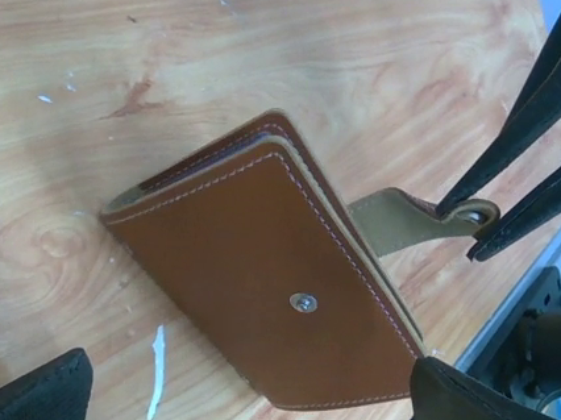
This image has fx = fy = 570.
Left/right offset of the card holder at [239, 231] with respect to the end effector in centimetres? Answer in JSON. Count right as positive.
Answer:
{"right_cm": -0.5}
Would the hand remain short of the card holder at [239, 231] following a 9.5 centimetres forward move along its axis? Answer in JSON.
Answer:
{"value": false}
